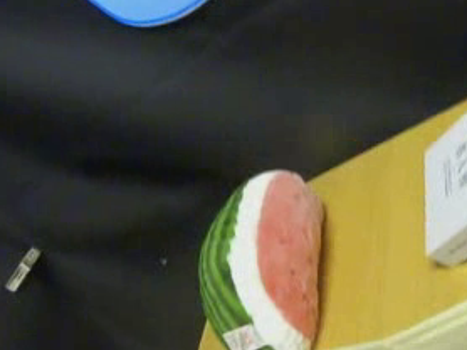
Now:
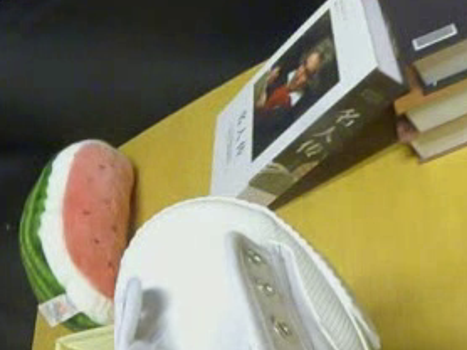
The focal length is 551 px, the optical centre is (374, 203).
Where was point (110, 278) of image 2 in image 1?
[305, 312]
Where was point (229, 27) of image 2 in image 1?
[433, 61]
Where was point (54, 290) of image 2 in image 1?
[240, 319]
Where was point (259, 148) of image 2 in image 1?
out of view
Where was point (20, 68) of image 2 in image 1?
[206, 93]
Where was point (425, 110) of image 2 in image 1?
out of view
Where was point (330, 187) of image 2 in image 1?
out of view
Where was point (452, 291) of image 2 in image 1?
out of view
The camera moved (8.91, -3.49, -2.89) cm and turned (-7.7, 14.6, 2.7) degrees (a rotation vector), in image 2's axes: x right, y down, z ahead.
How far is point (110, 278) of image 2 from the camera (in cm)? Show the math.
Same point in image 1: (305, 312)
Lens distortion: too large to triangulate
Estimated depth ≈ 56.8 cm
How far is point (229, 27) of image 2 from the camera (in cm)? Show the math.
Same point in image 1: (433, 61)
Lens distortion: too large to triangulate
Estimated depth ≈ 74.0 cm
